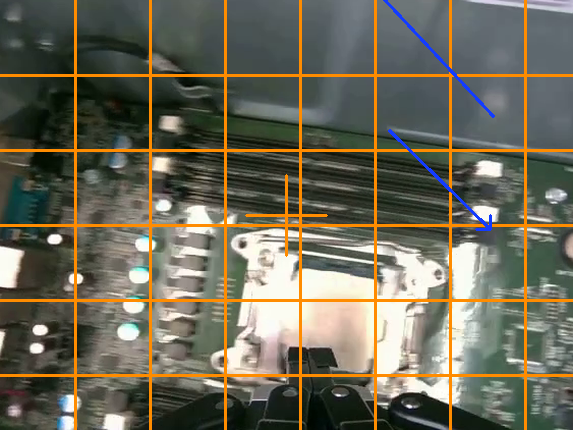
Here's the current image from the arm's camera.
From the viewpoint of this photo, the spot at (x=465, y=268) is 19.5 cm away.
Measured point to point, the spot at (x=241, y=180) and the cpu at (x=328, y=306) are 7.4 cm apart.
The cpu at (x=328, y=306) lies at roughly 18.7 cm from the camera.
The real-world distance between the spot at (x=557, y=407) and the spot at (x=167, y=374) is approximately 18.3 cm.
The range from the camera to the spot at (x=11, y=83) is 15.3 cm.
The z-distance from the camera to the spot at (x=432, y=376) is 18.9 cm.
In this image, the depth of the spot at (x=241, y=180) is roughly 20.2 cm.
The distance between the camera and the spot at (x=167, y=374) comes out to 19.3 cm.
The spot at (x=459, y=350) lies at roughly 19.0 cm from the camera.
